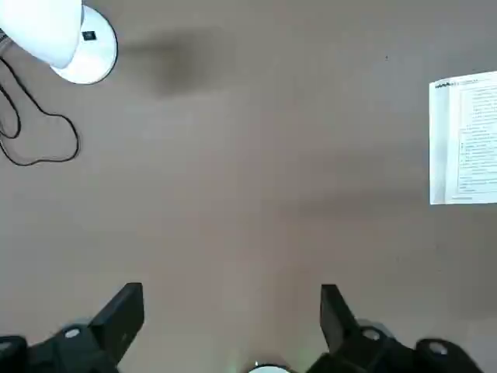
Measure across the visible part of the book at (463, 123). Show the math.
Actual size: about 23.8 cm
Edge pixels: (463, 76), (463, 203)
Apparent size = 203 - 76 = 127 px
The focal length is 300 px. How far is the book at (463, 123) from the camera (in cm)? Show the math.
Distance from the camera = focal length * actual size / apparent size = 300 * 23.8 / 127 = 56.2 cm
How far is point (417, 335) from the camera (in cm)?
66.8
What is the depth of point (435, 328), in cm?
66.3
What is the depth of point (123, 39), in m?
0.567
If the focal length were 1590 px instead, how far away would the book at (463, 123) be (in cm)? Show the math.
Distance from the camera = focal length * actual size / apparent size = 1590 * 23.8 / 127 = 298.0 cm
